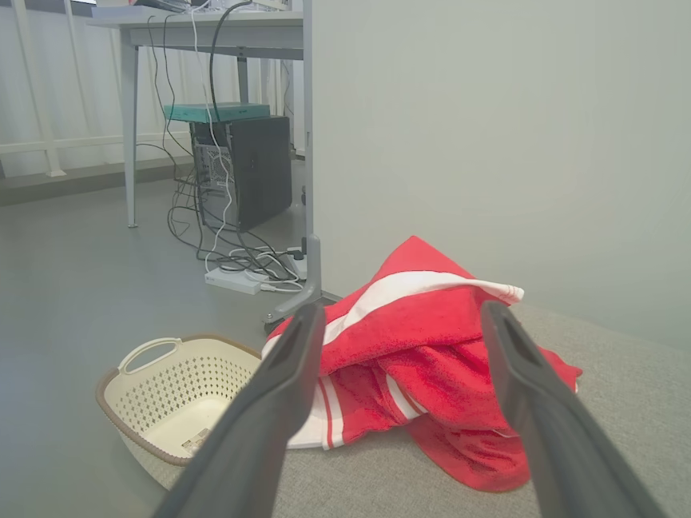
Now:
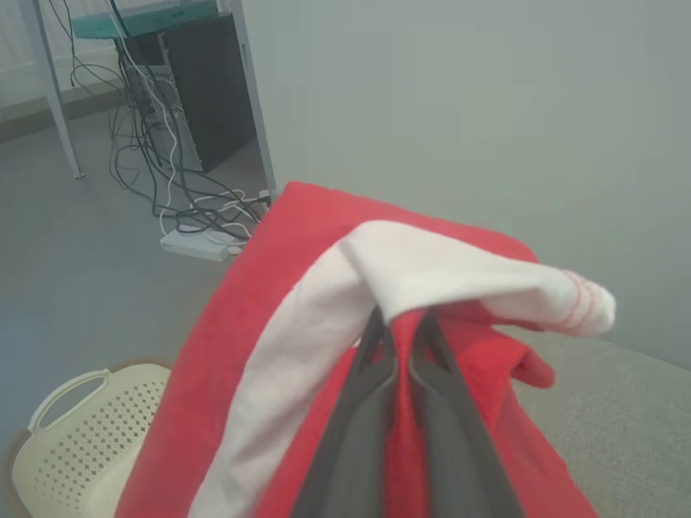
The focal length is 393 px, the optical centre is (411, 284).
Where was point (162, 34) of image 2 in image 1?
[230, 124]
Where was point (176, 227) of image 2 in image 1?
[219, 266]
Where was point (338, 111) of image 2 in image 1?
[372, 176]
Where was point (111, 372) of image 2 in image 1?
[181, 341]
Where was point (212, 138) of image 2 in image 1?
[251, 206]
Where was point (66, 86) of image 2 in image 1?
[125, 159]
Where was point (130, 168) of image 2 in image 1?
[177, 224]
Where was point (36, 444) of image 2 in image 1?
[122, 382]
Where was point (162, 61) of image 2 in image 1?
[226, 143]
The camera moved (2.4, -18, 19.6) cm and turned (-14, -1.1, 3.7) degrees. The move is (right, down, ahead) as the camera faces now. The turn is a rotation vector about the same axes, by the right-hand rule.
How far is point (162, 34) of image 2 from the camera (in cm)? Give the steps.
Same point in image 1: (230, 124)
Lens distortion: too large to triangulate
Depth ≈ 115.6 cm
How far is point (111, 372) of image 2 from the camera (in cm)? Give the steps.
Same point in image 1: (181, 341)
Lens distortion: too large to triangulate
Depth ≈ 57.1 cm
